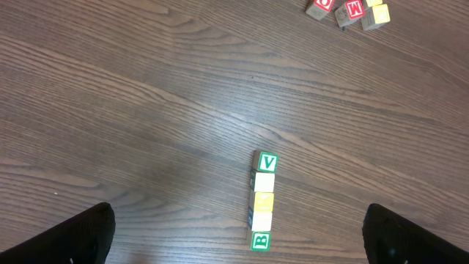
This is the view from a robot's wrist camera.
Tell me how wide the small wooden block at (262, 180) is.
About 3.7 centimeters, judging by the image.
